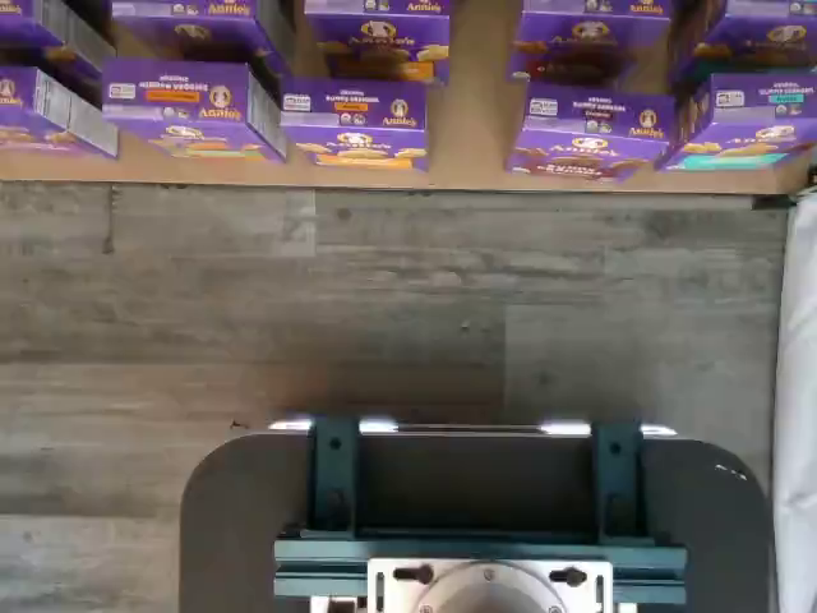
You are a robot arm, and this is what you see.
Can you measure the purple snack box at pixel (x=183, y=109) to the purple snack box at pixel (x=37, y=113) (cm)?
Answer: 15.2 centimetres
